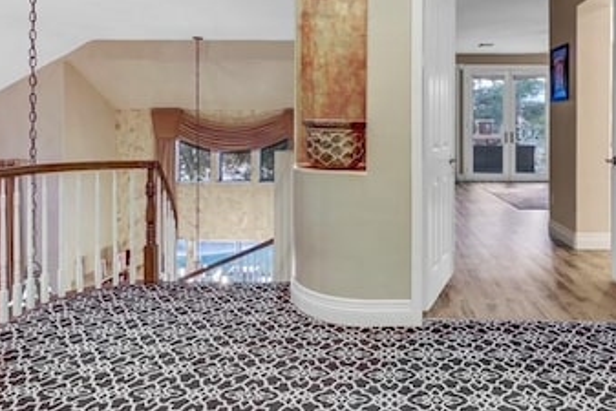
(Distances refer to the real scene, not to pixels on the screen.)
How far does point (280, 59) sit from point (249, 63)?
496 millimetres

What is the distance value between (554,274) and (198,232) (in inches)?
263

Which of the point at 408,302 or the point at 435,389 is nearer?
the point at 435,389

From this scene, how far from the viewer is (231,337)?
2.87 meters

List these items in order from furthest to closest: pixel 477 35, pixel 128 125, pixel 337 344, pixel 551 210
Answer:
pixel 128 125
pixel 477 35
pixel 551 210
pixel 337 344

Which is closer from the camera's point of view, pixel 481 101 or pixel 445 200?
pixel 445 200

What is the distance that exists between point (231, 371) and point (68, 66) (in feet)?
21.3

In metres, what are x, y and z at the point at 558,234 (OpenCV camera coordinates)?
(2.53, 0.29, 5.03)

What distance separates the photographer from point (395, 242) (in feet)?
9.56

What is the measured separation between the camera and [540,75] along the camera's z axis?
31.8ft

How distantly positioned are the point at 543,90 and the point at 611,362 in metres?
8.70

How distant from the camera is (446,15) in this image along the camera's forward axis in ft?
10.8

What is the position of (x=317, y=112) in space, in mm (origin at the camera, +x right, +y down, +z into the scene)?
(65, -586, 3153)

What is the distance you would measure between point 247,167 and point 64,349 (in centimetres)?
691

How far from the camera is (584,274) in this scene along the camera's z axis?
3820 mm

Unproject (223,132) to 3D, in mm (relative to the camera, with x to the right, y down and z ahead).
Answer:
(-1373, -1265, 8756)

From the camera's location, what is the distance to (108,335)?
2.98 meters

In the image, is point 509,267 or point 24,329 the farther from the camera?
point 509,267

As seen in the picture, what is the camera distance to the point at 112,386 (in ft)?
7.94

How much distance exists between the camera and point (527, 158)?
10127 millimetres

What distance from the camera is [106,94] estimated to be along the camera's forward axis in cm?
847

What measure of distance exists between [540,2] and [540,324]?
4.24 m

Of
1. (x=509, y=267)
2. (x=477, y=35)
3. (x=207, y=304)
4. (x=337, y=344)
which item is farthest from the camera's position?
(x=477, y=35)
